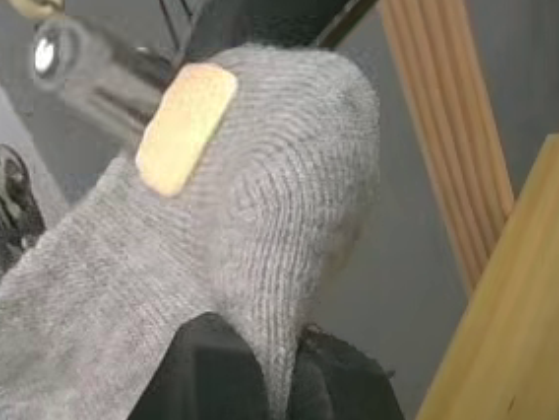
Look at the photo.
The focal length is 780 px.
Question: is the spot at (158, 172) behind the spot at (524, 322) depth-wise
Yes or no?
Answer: No

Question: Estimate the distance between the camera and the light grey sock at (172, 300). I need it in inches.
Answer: 4

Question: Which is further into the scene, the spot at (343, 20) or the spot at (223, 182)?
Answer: spot at (343, 20)

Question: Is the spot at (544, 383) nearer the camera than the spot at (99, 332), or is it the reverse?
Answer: spot at (99, 332)

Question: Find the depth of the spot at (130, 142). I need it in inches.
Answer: 6

